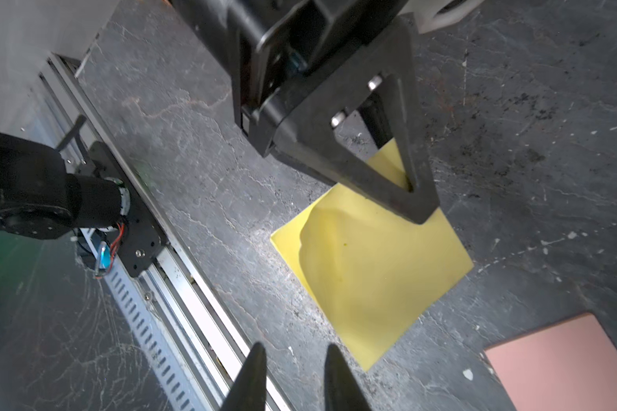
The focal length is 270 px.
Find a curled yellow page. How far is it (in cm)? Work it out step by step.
Pixel: (373, 265)
Opposite edges: (317, 303), (440, 209)
Size in pixels = sqrt((440 - 317)^2 + (303 - 209)^2) = 155 px
Actual size ≈ 7.6 cm
Depth = focal length * actual size / size in pixels = 270 * 7.6 / 155 = 13.2 cm
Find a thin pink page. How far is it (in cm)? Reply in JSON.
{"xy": [567, 379], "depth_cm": 19.8}
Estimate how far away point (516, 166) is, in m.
0.220
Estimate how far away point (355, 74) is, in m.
0.103
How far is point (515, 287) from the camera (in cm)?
21.5
